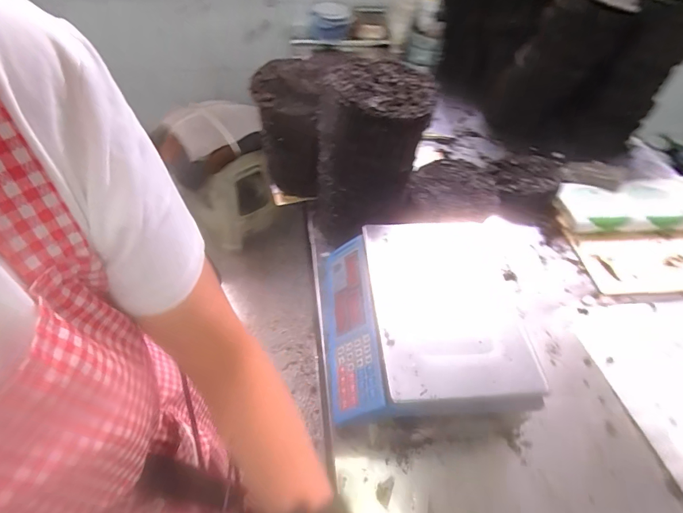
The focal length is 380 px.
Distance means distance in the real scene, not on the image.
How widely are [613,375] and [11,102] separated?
914mm

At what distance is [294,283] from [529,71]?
1.100m

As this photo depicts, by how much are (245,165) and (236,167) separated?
0.139 ft

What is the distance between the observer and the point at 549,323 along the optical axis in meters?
0.799

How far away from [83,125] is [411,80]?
62.5 cm

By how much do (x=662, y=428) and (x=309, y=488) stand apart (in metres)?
0.689

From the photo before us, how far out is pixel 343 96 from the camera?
63.5 cm

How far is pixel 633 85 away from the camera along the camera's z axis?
3.307 feet

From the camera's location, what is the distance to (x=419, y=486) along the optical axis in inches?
23.75

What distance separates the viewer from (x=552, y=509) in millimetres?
595

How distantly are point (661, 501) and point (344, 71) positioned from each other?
2.870ft

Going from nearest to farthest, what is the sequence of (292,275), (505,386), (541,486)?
(505,386) → (541,486) → (292,275)

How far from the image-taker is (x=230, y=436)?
32.5 cm

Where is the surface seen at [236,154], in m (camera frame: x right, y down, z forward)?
(-0.396, -0.381, 1.413)

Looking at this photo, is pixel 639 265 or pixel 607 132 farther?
pixel 607 132

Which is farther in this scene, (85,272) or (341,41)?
(341,41)

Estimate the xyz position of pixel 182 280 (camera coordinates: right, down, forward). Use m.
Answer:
(-0.100, 0.015, 0.236)

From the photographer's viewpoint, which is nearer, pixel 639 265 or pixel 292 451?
pixel 292 451

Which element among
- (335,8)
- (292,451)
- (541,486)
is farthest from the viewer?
(335,8)

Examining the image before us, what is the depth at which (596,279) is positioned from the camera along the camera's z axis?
2.938 ft

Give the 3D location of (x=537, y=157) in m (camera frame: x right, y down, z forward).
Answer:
(0.536, -0.270, 1.030)

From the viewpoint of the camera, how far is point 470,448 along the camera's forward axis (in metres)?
0.646

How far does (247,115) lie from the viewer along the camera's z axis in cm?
134.8
